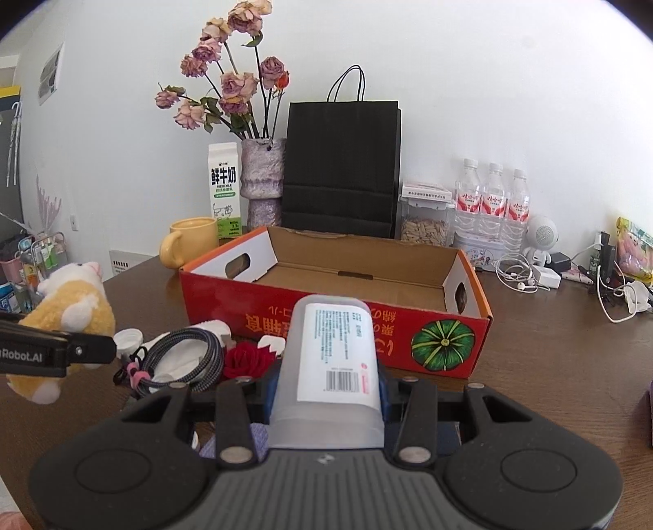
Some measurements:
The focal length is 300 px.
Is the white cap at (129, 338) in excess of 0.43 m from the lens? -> no
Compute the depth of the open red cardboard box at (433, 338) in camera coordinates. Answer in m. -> 0.262
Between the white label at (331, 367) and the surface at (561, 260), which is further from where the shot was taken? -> surface at (561, 260)
